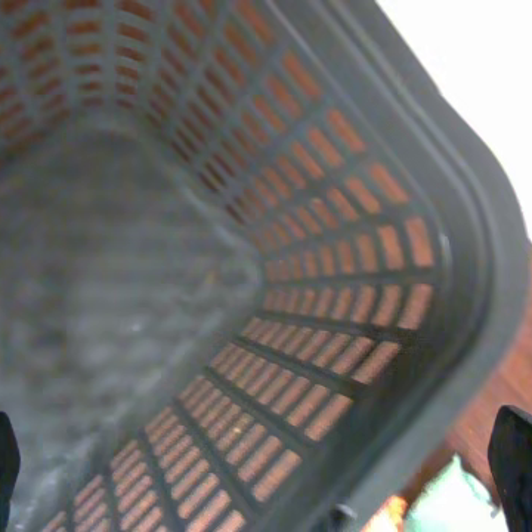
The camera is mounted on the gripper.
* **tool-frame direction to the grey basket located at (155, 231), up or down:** Down
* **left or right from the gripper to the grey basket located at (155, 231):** Left
